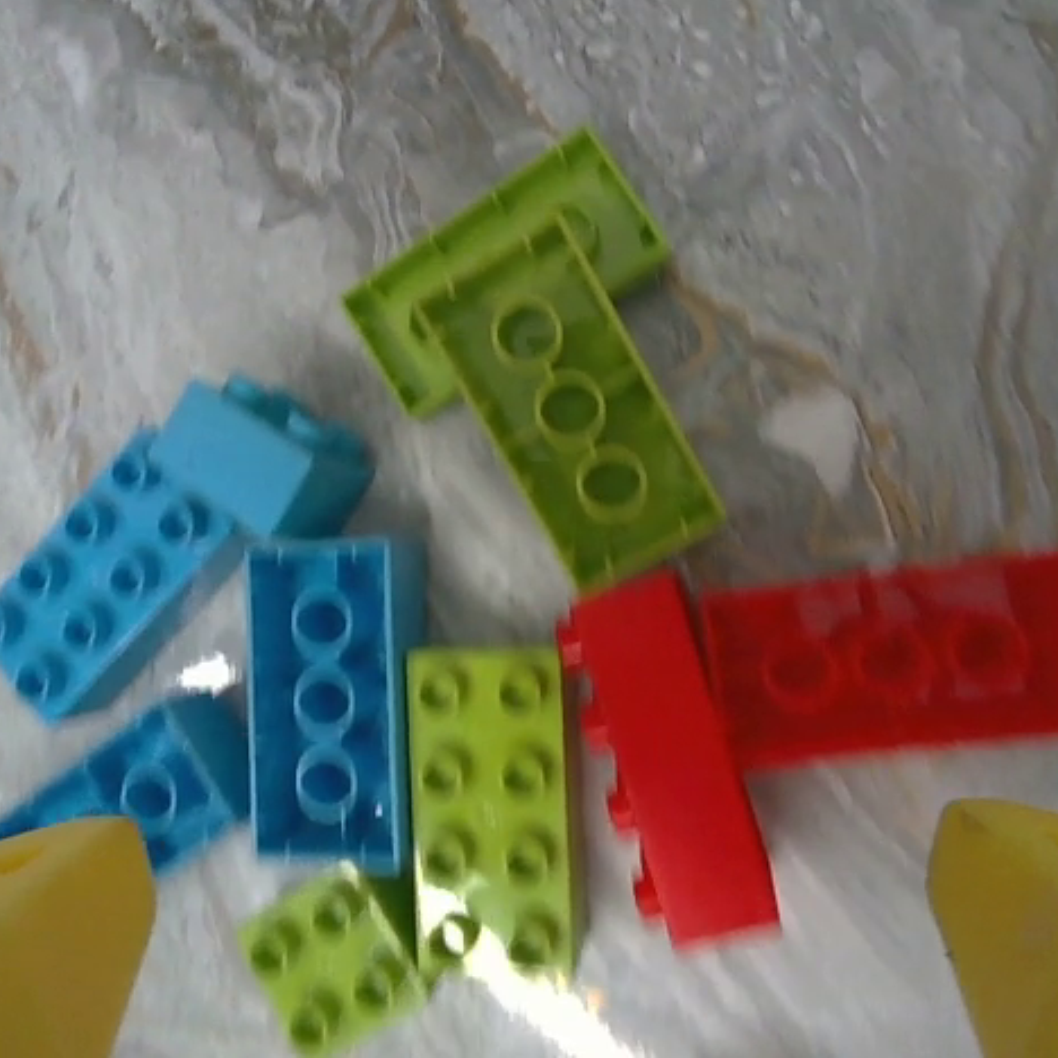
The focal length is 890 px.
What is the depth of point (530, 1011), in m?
0.188
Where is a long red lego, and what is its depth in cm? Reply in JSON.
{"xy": [629, 638], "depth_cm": 15.6}
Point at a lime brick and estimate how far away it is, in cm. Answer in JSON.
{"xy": [498, 898], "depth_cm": 17.1}
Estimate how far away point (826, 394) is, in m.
0.181
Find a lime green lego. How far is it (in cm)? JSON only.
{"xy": [530, 333], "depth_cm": 16.7}
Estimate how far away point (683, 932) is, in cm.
15.2
